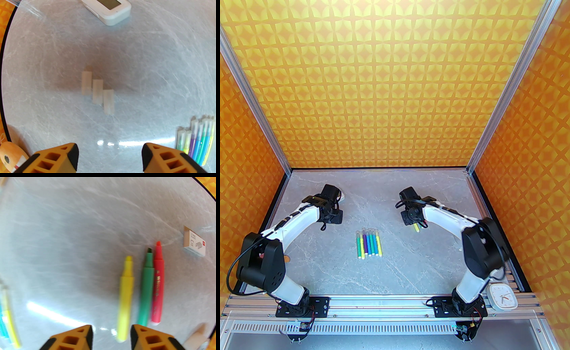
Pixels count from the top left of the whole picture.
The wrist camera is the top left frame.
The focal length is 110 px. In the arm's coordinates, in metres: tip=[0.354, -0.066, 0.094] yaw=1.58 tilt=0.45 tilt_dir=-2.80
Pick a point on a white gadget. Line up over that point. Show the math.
White gadget: at (109, 10)
Going straight down, the gripper lands at: (109, 117)
Error right in the image ≈ 0.002 m
Error up in the image ≈ 0.168 m
Image right, in the arm's axes = (cos(yaw), sin(yaw)) = (cos(1.58), sin(1.58)) = (-0.009, 1.000)
Image up, in the arm's axes = (-sin(yaw), cos(yaw)) = (-1.000, -0.009)
Move = error right × image right + error up × image up = 0.002 × (-0.009, 1.000) + 0.168 × (-1.000, -0.009) = (-0.168, 0.000) m
Goal = tip + move = (0.354, -0.066) + (-0.168, 0.000) = (0.186, -0.066) m
Distance to move = √((-0.168)² + 0.000²) = 0.168 m
Lined up before the move (within 0.02 m)? 0.168 ≥ 0.02, so no
